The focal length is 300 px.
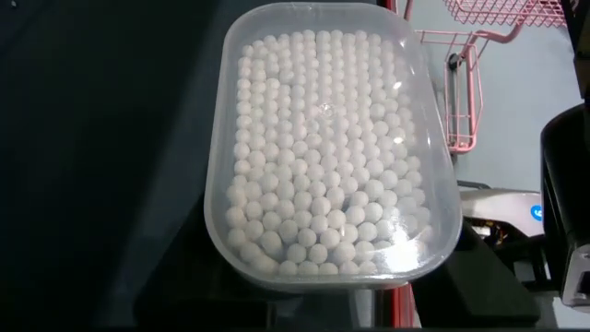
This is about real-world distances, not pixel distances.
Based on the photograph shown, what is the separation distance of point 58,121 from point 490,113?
1474mm

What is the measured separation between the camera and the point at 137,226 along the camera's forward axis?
0.559 feet

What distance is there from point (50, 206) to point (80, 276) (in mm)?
48

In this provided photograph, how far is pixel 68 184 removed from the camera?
0.18m

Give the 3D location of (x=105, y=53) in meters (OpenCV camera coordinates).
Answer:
(-0.141, -0.089, 0.227)

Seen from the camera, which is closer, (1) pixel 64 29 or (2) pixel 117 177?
(2) pixel 117 177

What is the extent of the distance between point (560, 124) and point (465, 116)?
3.034 feet

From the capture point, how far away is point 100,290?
15.5 cm

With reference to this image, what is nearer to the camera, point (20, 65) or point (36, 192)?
point (36, 192)

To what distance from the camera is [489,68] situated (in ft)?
4.57

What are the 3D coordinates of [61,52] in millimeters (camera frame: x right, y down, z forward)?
(-176, -91, 228)

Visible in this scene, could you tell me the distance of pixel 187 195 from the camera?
0.591 feet

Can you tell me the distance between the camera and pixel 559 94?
4.497ft

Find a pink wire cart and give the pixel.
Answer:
(497, 9)

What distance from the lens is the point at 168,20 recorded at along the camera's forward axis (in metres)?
0.24

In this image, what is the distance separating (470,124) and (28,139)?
4.321 ft

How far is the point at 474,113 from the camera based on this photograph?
1.20m

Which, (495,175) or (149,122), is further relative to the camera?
(495,175)
